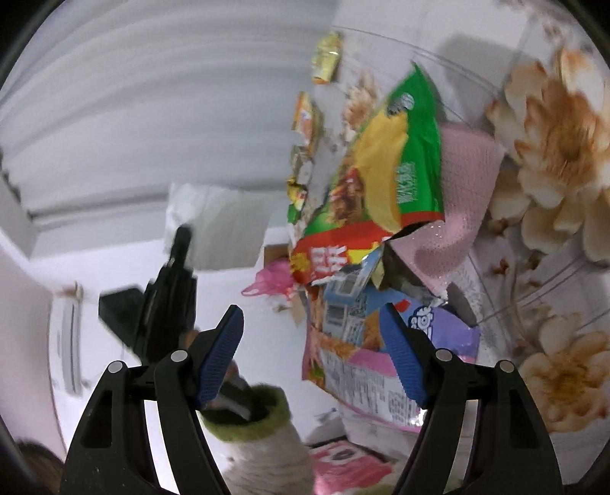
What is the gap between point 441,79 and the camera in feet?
0.370

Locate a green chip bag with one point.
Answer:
(385, 171)

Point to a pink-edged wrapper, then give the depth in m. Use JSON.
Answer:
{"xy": [366, 377], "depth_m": 0.184}

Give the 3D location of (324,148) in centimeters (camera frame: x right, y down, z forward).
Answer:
(2.1, -15.8, 33.8)

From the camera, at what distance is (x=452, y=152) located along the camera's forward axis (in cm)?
12.6

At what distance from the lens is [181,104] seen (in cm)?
74.1

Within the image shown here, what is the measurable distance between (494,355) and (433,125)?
157mm

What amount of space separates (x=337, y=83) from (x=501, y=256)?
11.43 inches

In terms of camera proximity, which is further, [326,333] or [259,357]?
[259,357]

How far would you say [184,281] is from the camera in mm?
252

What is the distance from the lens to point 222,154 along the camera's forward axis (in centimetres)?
105.1

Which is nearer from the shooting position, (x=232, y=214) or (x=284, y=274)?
(x=232, y=214)

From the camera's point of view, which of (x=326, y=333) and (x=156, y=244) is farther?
(x=156, y=244)

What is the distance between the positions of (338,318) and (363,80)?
0.257 metres

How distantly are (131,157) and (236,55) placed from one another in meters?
0.705

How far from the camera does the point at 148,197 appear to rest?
1.102 metres

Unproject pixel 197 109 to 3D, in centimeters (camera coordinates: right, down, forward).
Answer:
(-49.3, -61.2, 79.6)

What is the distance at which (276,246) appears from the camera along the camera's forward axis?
1481 mm

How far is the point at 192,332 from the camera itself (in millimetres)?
240
